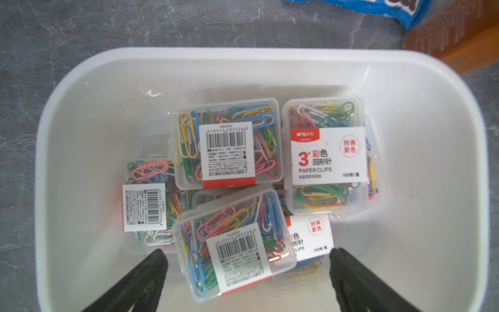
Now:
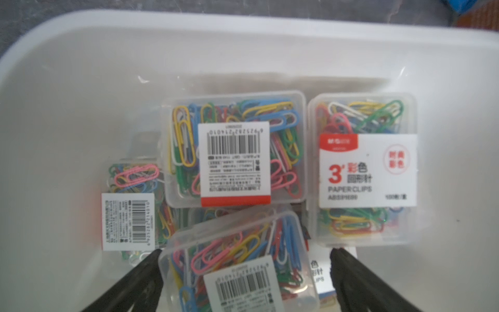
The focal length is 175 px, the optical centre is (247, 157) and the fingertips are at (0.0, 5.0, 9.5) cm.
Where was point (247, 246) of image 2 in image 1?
[239, 218]
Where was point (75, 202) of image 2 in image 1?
[102, 191]
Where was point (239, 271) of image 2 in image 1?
[233, 235]
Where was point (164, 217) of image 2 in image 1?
[173, 203]
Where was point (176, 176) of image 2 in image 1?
[183, 166]
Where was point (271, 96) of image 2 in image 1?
[253, 103]
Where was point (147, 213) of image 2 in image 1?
[159, 200]
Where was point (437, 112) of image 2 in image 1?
[388, 110]
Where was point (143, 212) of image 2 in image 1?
[156, 199]
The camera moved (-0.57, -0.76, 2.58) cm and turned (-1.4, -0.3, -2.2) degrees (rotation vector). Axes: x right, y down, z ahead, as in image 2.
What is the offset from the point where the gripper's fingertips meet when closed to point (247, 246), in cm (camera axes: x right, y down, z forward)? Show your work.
Match in image 1: (239, 218)
Lens distortion: small
Without the rotation = (239, 218) rotated by (1.4, 0.3, 2.2) degrees = (238, 213)
Shift in y = 213 - 246 = -33 px
Pixels from centre = 213 - 157 = 56 px
Depth = (focal length * move down - pixels from centre * move ahead) / shift = (175 * (-0.76) - 56 * 2.58) / (-33) = (-133 - 144.48) / (-33) = -277.48 / (-33) = 8.4 cm
Right of the camera ~ 0.0 cm
Down from the camera ~ 4.0 cm
From the fingertips = (right, down, depth) - fingertips = (0.0, 4.0, 8.4) - (0.0, 5.0, 9.5) = (0.0, -1.0, -1.1) cm
Between the fingers? maybe
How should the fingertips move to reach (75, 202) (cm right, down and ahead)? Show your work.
Match in image 1: (102, 191)
Lens distortion: small
Without the rotation = (102, 191) rotated by (1.4, 0.3, 2.2) degrees = (103, 181)
Shift in x = 103 - 75 = 28 px
Pixels from centre = 103 - 247 = -144 px
Depth = (focal length * move right - pixels from centre * move ahead) / shift = (175 * (-0.57) - (-144) * 2.58) / 28 = (-99.75 - (-371.52)) / 28 = 271.77 / 28 = 9.7 cm
Right of the camera ~ -9.6 cm
Down from the camera ~ 2.3 cm
From the fingertips = (right, down, depth) - fingertips = (-9.6, 2.3, 9.7) - (0.0, 5.0, 9.5) = (-9.6, -2.7, 0.2) cm
Between the fingers? no
